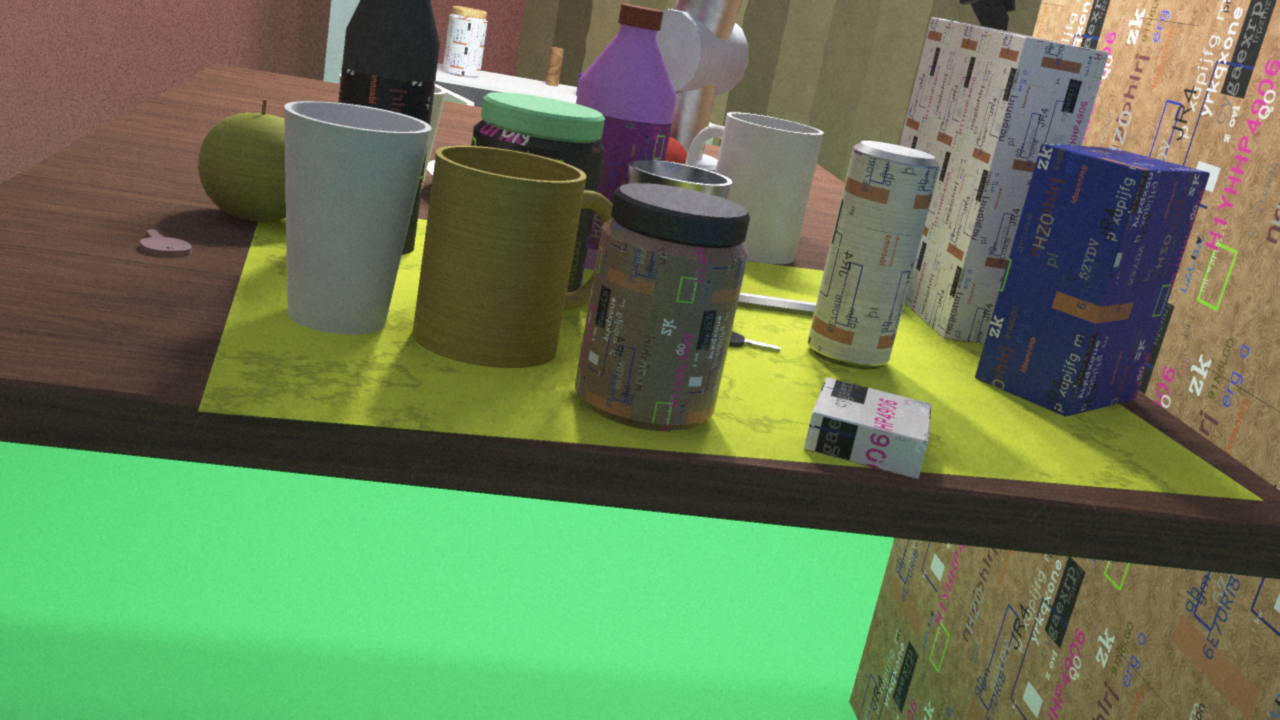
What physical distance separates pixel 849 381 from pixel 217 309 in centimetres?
36.2

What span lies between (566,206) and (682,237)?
91 mm

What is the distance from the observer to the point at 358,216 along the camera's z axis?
0.62 metres

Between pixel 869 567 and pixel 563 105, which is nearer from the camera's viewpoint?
pixel 563 105

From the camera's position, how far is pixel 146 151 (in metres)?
0.97

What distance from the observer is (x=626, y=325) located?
1.899 feet

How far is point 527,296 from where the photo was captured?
24.97 inches

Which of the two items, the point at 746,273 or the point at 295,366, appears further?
the point at 746,273

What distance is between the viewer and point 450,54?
2.65 m

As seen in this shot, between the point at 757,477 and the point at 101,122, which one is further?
the point at 101,122

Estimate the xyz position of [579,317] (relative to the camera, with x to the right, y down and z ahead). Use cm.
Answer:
(-3.7, -2.6, 75.5)

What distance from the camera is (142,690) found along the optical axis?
1.64 metres

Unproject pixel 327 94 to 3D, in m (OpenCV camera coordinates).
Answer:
(-0.359, -0.305, 1.405)

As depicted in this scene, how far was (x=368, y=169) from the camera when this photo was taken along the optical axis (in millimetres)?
612

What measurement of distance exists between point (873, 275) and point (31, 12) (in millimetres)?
3685

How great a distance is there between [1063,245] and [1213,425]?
1.697 feet

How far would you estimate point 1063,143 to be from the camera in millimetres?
830
